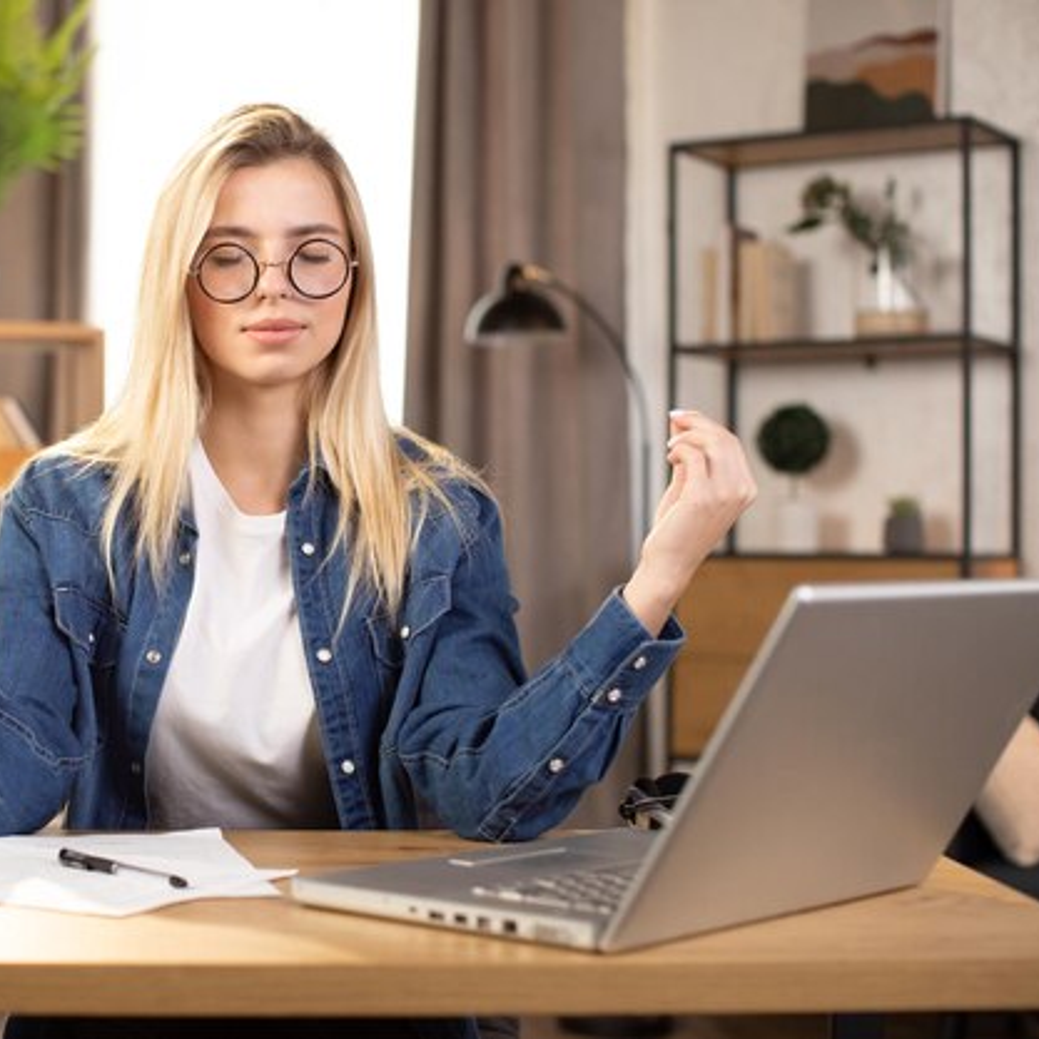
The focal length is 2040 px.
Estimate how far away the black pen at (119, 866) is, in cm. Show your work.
Edges: (58, 855), (189, 884)
Actual span across the line of sight ≈ 9.3 cm
Span in pixels = √((189 - 58)² + (884 - 855)²) = 134 px
Distance from the camera = focal length · actual span / span in pixels = 2040 · 9.3 / 134 = 141.6 cm
